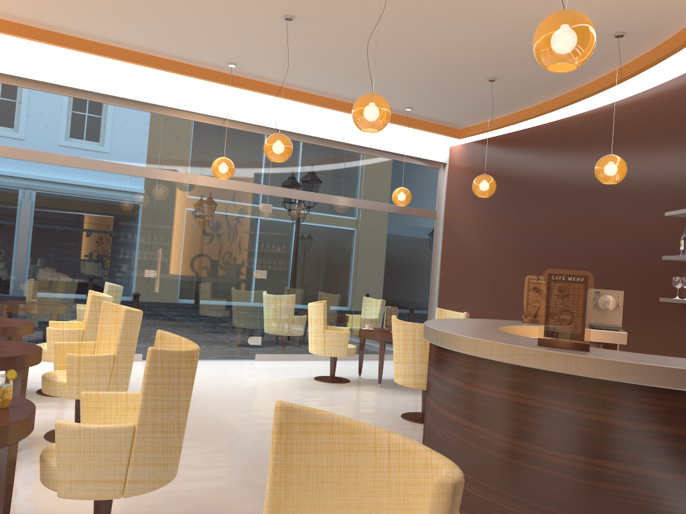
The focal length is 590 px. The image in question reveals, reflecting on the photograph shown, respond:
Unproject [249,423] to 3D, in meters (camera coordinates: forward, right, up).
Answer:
(5.30, -0.83, -1.49)

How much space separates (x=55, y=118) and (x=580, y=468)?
7.25 metres

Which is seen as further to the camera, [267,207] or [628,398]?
[267,207]

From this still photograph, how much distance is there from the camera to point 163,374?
263 centimetres

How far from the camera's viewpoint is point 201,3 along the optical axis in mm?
5971

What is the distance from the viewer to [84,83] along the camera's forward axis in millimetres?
7621

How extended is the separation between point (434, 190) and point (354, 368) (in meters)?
3.56

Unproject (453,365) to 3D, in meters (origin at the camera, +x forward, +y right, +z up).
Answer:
(3.59, 0.67, -0.66)

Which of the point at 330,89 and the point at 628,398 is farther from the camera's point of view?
the point at 330,89

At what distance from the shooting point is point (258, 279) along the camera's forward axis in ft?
29.2

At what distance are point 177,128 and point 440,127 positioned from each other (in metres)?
4.25

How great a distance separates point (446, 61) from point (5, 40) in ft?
17.3

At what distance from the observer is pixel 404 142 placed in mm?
10066

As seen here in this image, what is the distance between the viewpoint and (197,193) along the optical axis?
8438 mm

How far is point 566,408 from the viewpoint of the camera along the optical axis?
2.93 m

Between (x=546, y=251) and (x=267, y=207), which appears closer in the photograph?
(x=546, y=251)

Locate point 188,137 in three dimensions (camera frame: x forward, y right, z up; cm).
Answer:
(837, -218, 168)

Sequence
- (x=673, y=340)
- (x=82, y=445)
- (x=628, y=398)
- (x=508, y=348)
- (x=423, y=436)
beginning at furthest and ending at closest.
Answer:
(x=673, y=340)
(x=423, y=436)
(x=508, y=348)
(x=628, y=398)
(x=82, y=445)

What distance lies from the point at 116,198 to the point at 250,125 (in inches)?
87.3

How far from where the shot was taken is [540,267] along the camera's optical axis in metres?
8.44

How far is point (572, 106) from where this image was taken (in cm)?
796

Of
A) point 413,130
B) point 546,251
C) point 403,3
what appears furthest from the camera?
point 413,130

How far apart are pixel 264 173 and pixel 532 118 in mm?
3998
